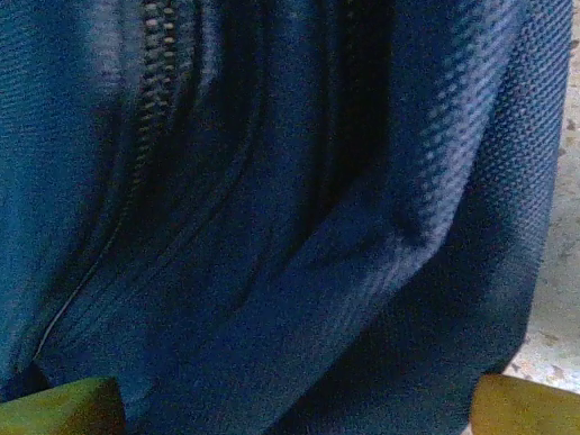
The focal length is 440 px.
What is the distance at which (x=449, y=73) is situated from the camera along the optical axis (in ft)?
0.205

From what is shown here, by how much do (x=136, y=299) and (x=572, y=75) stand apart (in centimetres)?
10.7

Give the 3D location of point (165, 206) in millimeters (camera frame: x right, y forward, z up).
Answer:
(-29, 104, 3)

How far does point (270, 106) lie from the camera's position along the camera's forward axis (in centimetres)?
8.8

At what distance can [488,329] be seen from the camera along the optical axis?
8.3cm

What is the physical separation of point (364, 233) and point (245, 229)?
3.2 cm

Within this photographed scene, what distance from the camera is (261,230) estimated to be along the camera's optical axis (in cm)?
9.3

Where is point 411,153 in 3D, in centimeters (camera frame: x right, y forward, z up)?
(1.9, 6.7, 1.0)

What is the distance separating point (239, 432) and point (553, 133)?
0.074 meters

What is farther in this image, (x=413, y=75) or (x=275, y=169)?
(x=275, y=169)

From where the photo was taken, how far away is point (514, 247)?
0.257 ft

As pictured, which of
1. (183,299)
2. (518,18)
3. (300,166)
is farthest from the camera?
(183,299)

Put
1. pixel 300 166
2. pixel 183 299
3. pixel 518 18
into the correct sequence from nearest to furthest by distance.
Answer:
pixel 518 18 → pixel 300 166 → pixel 183 299

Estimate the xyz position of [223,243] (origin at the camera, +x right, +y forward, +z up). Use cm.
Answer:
(-1.5, 10.0, -0.6)

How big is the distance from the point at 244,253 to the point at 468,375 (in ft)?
0.172

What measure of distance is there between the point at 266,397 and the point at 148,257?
5.0cm

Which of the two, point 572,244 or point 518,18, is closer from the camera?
point 518,18

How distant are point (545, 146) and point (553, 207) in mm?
21

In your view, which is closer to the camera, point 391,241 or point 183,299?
point 391,241

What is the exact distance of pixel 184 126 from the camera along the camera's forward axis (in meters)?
0.098

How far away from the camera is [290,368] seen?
0.245ft

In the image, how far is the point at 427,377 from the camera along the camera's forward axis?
3.38 inches

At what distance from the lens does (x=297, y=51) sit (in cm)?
8.0
